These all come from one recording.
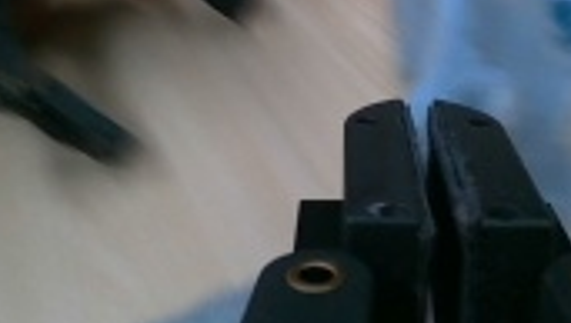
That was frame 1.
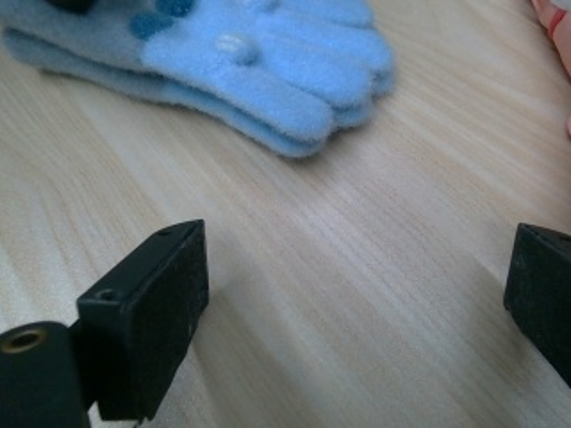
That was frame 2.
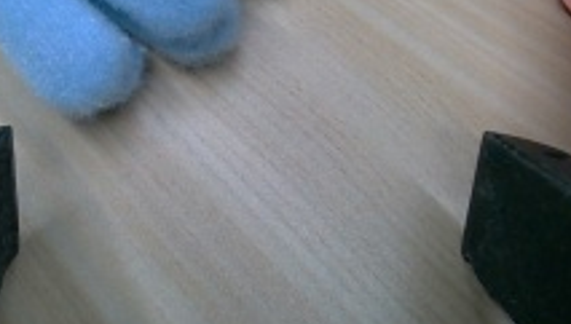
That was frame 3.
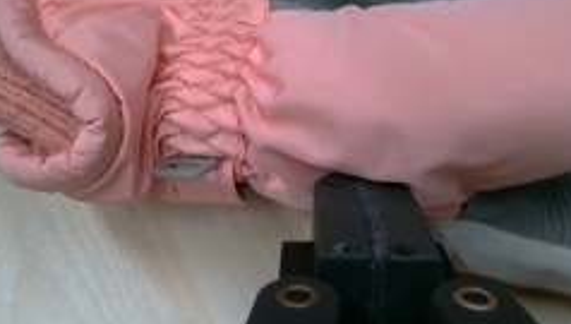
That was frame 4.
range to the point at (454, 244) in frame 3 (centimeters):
11.1
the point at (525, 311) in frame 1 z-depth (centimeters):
7.7
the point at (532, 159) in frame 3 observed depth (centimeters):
8.0
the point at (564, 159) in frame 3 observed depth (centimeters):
8.3
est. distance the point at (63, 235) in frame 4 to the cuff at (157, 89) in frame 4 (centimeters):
6.2
